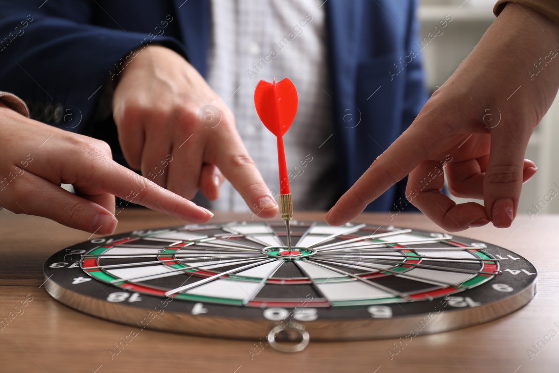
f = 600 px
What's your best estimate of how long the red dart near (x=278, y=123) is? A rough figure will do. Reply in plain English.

I'd say 0.17 meters.

